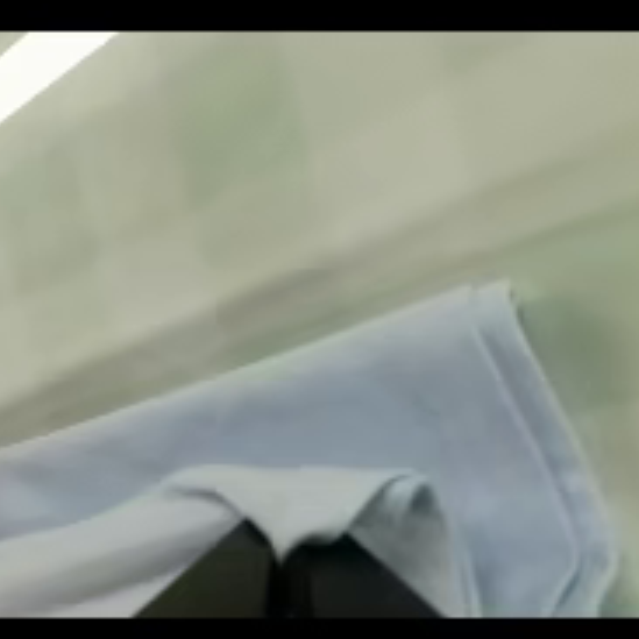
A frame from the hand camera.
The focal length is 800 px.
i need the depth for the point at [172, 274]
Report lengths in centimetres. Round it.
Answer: approx. 24 cm
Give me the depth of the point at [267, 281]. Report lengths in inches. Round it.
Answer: approx. 9 in
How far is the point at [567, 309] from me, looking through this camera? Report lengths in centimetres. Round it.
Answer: approx. 18 cm
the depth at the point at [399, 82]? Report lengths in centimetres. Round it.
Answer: approx. 20 cm
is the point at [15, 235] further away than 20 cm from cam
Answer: yep
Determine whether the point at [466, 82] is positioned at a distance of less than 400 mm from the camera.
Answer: yep
